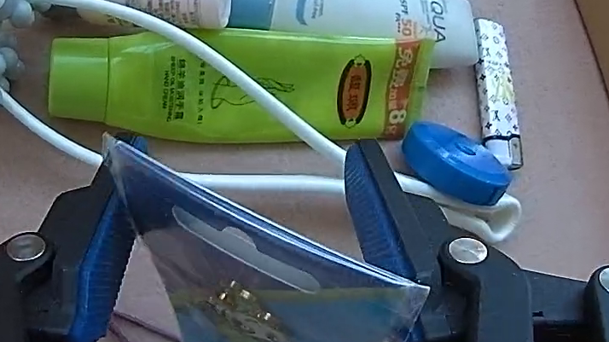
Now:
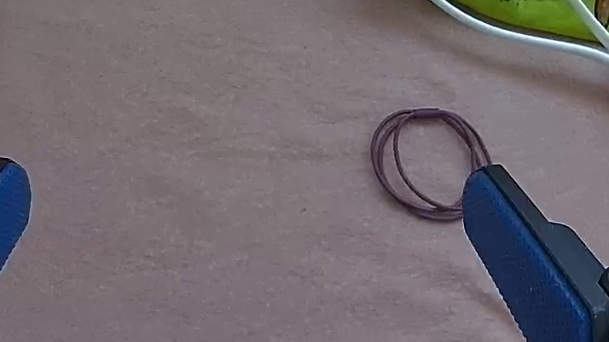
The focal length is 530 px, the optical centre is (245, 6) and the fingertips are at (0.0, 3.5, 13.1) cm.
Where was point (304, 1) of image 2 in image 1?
out of view
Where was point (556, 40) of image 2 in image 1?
[250, 172]
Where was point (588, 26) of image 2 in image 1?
[303, 139]
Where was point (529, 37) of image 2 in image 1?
[206, 177]
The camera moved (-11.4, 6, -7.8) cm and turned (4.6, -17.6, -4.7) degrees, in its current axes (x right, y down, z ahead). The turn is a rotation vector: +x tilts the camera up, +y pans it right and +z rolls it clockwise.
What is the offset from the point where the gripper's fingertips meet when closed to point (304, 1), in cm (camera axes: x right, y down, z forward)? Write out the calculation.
Match in image 1: out of view, so can't triangulate
Depth ~ 26.9 cm
Right of the camera = (x - centre x) * depth / focal length = (304 - 245) * 26.9 / 530 = 3.0 cm
Down from the camera = (y - centre y) * depth / focal length = (1 - 6) * 26.9 / 530 = -0.3 cm
Offset = (right, down, depth) - fingertips = (3.0, -0.3, 26.9) - (0.0, 3.5, 13.1) = (3.0, -3.8, 13.8) cm
Between the fingers? no
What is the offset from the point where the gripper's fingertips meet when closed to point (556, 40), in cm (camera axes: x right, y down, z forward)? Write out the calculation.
Match in image 1: (250, 172)
Lens distortion: large, but it has little effect on this depth
Without the rotation = (250, 172) rotated by (-4.6, 17.6, 4.7) degrees = (404, 237)
Disparity in y = 237 - 40 = 197 px
Pixels from centre = 237 - 6 = 231 px
Depth = (focal length * move down - pixels from centre * move ahead) / disparity = (530 * 6 - 231 * (-7.8)) / 197 = (3180 - (-1801.8)) / 197 = 4981.8 / 197 = 25.3 cm
Right of the camera ~ 17.0 cm
Down from the camera ~ 1.9 cm
Offset = (right, down, depth) - fingertips = (17.0, 1.9, 25.3) - (0.0, 3.5, 13.1) = (17.0, -1.6, 12.2) cm
Between the fingers? no
